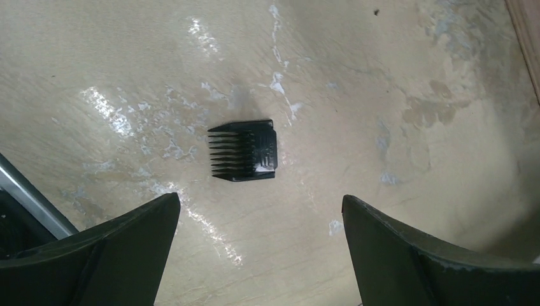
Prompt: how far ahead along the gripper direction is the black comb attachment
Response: 7.3 centimetres

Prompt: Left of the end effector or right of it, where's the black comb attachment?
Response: left

